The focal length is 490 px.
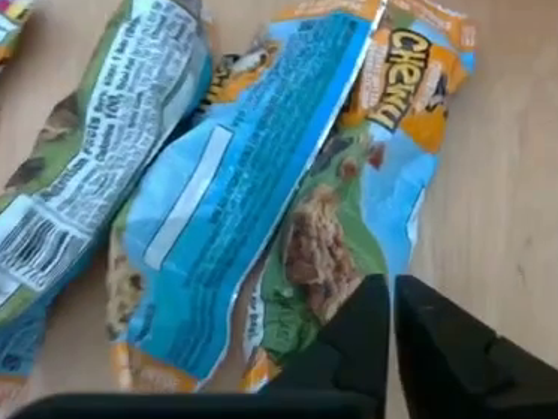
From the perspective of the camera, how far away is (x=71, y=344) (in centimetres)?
14.8

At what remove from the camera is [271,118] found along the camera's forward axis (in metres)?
0.134

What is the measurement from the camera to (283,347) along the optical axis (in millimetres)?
128

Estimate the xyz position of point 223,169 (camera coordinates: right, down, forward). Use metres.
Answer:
(-0.014, -0.011, 0.132)

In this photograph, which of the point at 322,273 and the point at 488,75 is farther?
the point at 488,75

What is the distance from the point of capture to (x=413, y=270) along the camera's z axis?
139 mm

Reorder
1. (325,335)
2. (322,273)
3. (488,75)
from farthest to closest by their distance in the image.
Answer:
1. (488,75)
2. (322,273)
3. (325,335)

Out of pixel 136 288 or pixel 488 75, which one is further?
pixel 488 75

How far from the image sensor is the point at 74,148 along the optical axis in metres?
0.144

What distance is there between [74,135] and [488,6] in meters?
0.137

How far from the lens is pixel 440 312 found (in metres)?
0.081

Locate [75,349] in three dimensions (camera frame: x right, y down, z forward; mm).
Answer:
(-58, 40, 148)

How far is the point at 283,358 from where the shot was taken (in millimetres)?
128

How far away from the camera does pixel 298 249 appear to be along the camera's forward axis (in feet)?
0.420

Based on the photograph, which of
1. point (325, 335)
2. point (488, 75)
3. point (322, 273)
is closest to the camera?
point (325, 335)

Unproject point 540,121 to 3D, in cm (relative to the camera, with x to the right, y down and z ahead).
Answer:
(8.3, -2.8, 14.4)

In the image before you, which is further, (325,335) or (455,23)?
(455,23)

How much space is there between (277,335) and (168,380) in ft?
0.097

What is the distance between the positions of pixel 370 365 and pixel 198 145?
88mm

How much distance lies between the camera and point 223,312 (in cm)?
13.2

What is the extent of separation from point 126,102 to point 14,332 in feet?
0.226

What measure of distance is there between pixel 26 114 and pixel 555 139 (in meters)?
0.170

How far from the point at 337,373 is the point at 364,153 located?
0.258ft
